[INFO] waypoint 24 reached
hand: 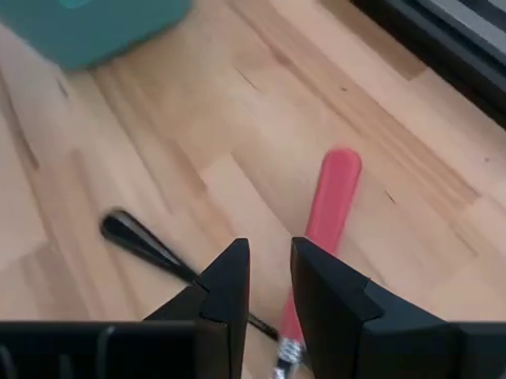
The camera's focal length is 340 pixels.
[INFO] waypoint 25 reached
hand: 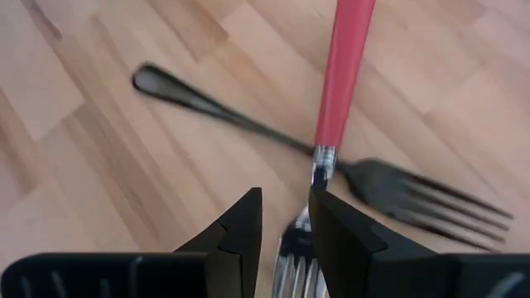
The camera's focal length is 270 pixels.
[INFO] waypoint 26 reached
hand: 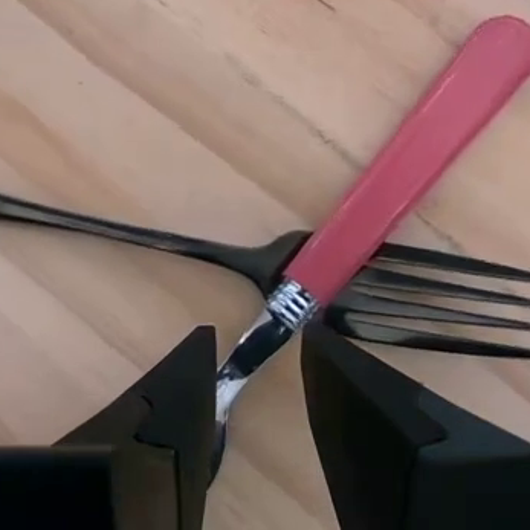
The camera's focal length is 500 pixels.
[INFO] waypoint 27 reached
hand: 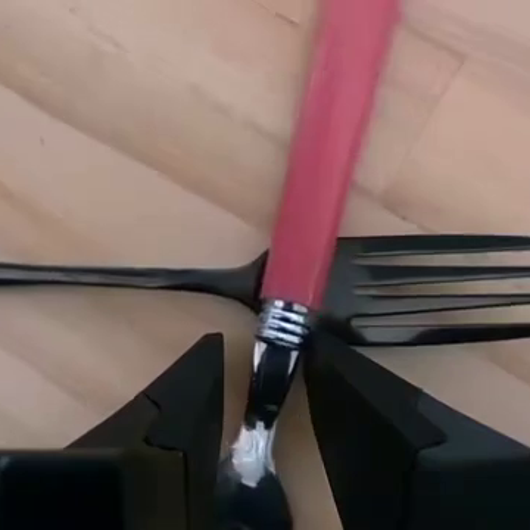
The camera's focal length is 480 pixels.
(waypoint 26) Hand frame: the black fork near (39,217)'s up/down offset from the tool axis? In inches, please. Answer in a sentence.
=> In the wrist view, the vertical jog that puts the tool tip in line with the black fork near (39,217) is 0.8 inches up.
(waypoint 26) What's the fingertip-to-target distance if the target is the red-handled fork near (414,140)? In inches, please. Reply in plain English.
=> Straight-line range from the fingertips to the red-handled fork near (414,140): 2.6 inches.
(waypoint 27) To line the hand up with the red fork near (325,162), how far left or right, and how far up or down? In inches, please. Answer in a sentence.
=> You point straight at the red fork near (325,162) after moving 0.4 inches to the right and 1.6 inches up.
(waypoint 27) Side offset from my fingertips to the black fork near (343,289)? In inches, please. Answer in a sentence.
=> Lining my fingers up with the black fork near (343,289) takes a sideways move of 0.5 inches to the right.
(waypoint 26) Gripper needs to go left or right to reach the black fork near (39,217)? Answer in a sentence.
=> Measured against the claw, the black fork near (39,217) lies left.
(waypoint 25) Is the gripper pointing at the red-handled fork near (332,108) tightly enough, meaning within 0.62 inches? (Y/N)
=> N
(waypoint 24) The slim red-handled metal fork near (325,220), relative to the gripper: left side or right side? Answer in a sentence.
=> The lateral correction needed for the slim red-handled metal fork near (325,220) is to the right.
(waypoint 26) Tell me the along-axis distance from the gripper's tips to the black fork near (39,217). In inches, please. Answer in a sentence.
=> Projected onto the approach axis, the distance from the fingertips to the black fork near (39,217) comes to 1.3 inches.
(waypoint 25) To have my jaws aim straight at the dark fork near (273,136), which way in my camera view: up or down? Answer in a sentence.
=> In the wrist camera frame, the gripper points at the dark fork near (273,136) by going up.
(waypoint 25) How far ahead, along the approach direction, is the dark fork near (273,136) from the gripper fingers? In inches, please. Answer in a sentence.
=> Along the gripper's pointing direction, the dark fork near (273,136) lies ahead of the fingertips by 1.9 inches.
